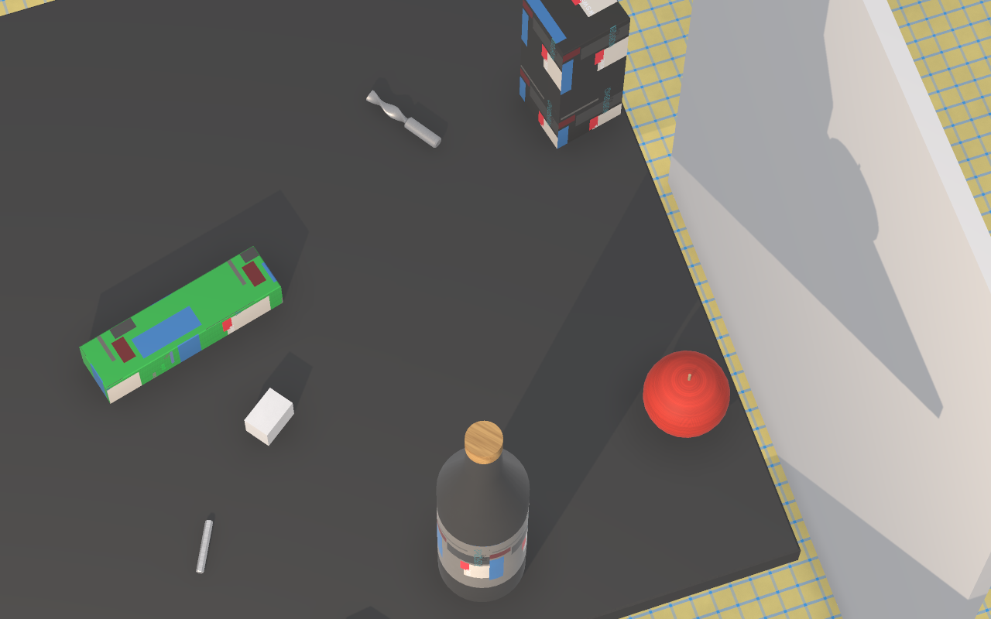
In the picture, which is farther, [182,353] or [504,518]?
[182,353]

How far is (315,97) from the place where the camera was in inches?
116.89

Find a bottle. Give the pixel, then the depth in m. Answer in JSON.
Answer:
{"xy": [482, 517], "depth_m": 2.599}

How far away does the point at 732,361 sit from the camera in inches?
150.39

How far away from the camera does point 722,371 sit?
2.815 meters

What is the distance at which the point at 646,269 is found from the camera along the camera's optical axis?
9.532ft

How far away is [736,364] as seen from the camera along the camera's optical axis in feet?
12.528

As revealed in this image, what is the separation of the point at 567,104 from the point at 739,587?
39.34 inches

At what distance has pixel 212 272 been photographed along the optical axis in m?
2.859

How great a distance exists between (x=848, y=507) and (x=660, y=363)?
75.0cm

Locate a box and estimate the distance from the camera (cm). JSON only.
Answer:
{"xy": [573, 64], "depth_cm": 280.7}

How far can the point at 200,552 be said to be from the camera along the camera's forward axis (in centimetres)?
279.2

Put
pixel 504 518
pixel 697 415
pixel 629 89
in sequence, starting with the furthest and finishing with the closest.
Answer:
pixel 629 89, pixel 697 415, pixel 504 518

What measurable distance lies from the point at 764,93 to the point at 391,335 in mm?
608

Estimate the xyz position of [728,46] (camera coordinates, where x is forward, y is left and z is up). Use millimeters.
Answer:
(3387, -245, 275)

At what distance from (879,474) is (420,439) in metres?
0.665

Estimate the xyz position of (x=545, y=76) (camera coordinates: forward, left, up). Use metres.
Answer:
(2.862, -0.044, 0.207)

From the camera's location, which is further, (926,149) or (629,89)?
(629,89)

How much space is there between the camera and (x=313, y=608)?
9.119ft
